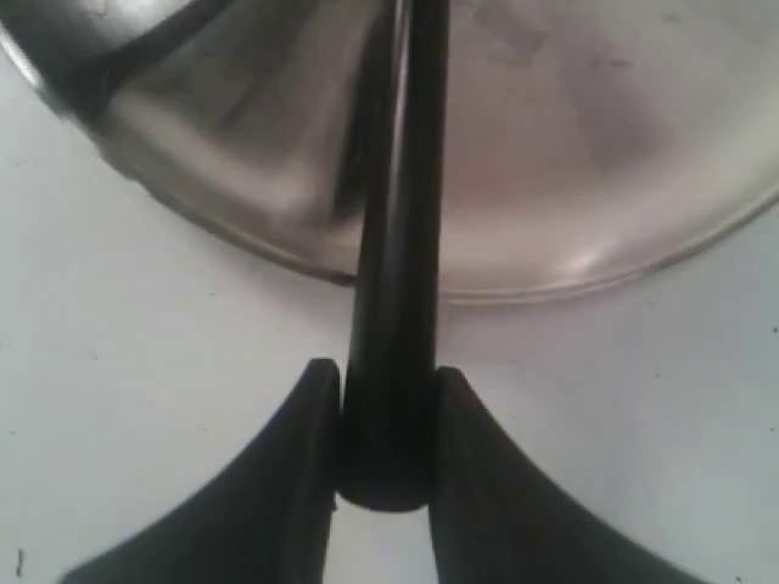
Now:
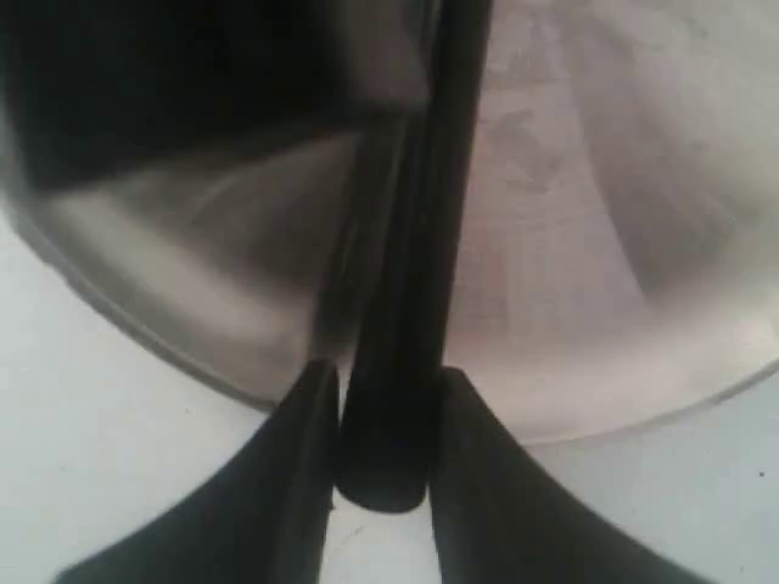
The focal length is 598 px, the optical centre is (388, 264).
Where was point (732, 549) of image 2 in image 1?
[743, 413]
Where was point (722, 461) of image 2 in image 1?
[722, 326]
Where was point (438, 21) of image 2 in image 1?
out of view
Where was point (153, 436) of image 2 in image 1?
[182, 324]
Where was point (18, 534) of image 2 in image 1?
[53, 429]
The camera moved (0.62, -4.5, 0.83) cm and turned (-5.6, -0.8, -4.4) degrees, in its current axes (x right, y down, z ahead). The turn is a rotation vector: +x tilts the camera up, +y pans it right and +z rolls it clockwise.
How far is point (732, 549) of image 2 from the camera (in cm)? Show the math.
Same point in image 1: (743, 413)
Lens distortion: small
Without the rotation = (743, 413) rotated by (5.6, 0.8, 4.4) degrees = (736, 380)
Parallax in y = 380 - 549 = -169 px
Pixels from centre = 380 - 264 = 116 px
Depth = (focal length * move down - pixels from centre * move ahead) / parallax = (598 * (-4.5) - 116 * 0.83) / (-169) = (-2691 - 96.28) / (-169) = -2787.28 / (-169) = 16.5 cm
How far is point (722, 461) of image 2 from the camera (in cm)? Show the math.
Same point in image 1: (722, 326)
Lens distortion: small
Without the rotation = (722, 326) rotated by (5.6, 0.8, 4.4) degrees = (727, 293)
Parallax in y = 293 - 461 = -168 px
Pixels from centre = 293 - 264 = 29 px
Depth = (focal length * move down - pixels from centre * move ahead) / parallax = (598 * (-4.5) - 29 * 0.83) / (-168) = (-2691 - 24.07) / (-168) = -2715.07 / (-168) = 16.2 cm
